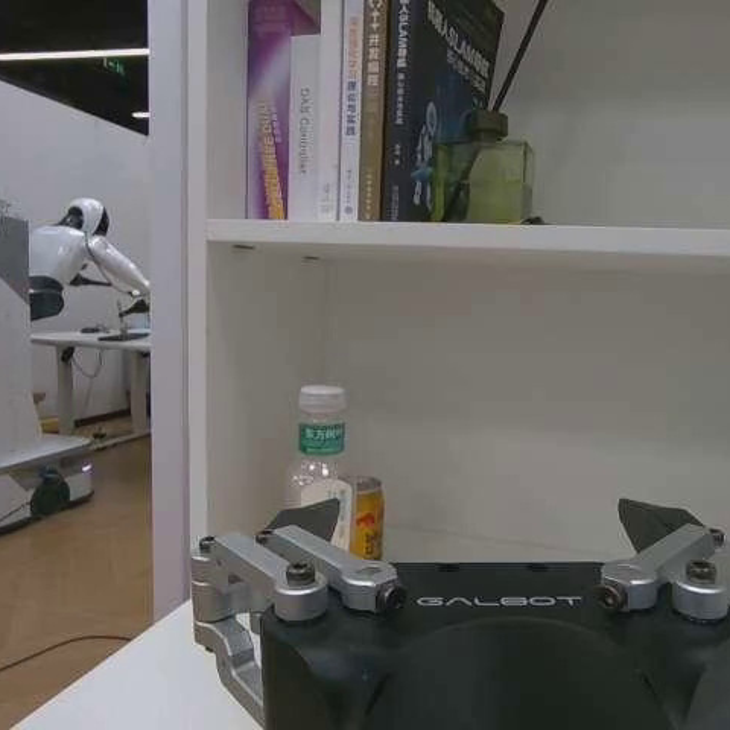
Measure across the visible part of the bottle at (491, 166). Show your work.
Actual span ≈ 9.2 cm
Edge pixels: (436, 164), (533, 168)
Span in the image = √((533 − 436)² + (168 − 164)²) = 97 px
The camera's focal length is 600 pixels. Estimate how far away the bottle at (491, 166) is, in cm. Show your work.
Distance from the camera = focal length × actual span ÷ span in the image = 600 × 9.2 ÷ 97 = 56.9 cm
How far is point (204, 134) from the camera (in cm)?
49.7
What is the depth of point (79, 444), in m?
2.76
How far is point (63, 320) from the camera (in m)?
3.88
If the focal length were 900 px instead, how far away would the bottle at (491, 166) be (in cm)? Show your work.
Distance from the camera = focal length × actual span ÷ span in the image = 900 × 9.2 ÷ 97 = 85.4 cm
